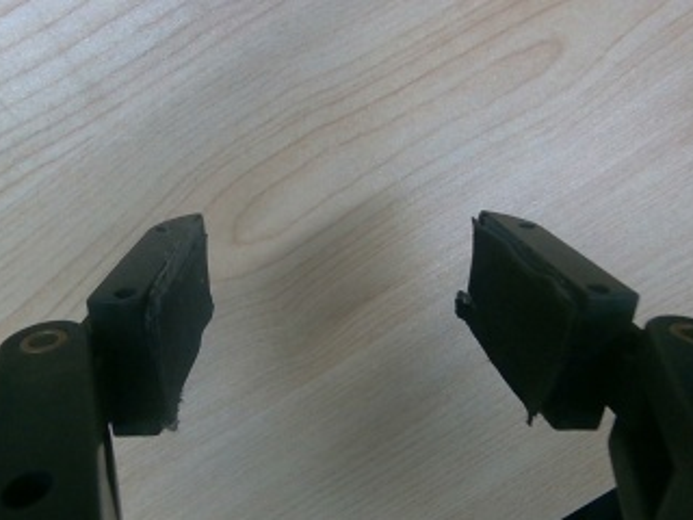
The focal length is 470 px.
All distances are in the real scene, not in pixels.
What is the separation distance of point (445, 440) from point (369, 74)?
0.11 metres

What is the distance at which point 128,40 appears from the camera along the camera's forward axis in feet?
0.40

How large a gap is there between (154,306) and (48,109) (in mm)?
86

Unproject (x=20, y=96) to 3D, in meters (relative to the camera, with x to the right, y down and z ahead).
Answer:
(-0.088, -0.044, 0.120)

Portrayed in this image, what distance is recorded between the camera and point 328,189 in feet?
0.44

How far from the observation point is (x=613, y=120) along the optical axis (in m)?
0.14

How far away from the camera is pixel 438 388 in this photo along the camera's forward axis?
0.475ft

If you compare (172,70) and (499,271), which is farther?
(172,70)

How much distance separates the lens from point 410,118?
0.13 metres

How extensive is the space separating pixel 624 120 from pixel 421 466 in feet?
0.39

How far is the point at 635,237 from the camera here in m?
0.14

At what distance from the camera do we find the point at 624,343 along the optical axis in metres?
0.08

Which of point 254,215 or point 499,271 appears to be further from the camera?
point 254,215

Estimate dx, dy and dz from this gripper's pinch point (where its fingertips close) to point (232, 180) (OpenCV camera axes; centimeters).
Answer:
(-2.8, -1.8, 2.2)

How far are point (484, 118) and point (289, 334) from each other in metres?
0.08

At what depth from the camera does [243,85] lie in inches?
4.98

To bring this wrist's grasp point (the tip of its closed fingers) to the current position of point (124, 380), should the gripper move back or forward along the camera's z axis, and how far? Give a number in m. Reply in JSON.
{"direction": "back", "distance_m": 0.035}

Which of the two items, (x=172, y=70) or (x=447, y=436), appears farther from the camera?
(x=447, y=436)

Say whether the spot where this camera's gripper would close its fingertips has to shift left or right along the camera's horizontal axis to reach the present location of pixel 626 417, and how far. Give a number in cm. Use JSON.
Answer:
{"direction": "right", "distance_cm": 4.6}

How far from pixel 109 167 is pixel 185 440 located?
8.3cm

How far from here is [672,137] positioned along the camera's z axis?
14.2 cm

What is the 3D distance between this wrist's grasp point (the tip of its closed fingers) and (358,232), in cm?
2.9

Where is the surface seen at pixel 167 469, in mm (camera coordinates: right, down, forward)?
(-55, 64, 139)

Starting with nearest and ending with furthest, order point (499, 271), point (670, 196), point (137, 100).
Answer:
point (499, 271) → point (137, 100) → point (670, 196)

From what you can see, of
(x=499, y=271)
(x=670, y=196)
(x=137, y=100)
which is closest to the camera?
(x=499, y=271)

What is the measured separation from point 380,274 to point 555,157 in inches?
2.36

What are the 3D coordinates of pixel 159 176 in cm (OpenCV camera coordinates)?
(-5.2, -2.3, 12.7)
